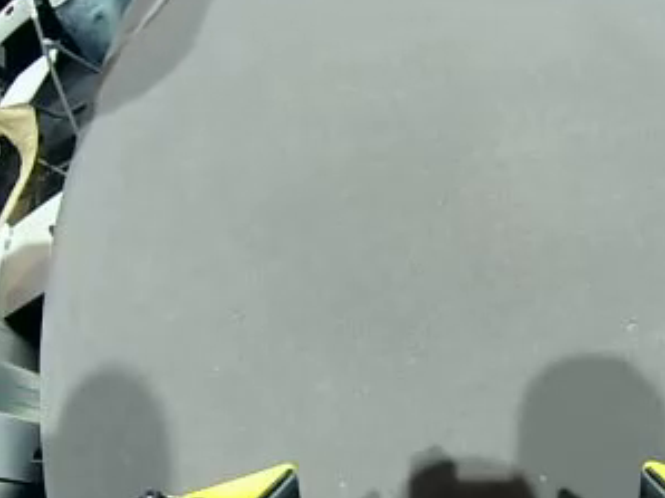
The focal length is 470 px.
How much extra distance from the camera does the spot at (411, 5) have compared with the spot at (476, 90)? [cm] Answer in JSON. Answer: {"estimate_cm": 7.0}
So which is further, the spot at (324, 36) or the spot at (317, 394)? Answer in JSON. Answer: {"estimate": "spot at (324, 36)"}
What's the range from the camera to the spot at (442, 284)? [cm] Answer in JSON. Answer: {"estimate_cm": 24.5}
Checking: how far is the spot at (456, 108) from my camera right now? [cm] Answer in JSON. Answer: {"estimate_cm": 29.7}
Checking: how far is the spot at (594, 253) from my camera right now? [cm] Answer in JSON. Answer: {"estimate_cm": 22.1}
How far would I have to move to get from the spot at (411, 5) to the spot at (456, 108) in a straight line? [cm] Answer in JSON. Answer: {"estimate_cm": 13.9}
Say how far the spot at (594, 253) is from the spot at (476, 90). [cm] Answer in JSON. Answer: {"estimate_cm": 14.2}
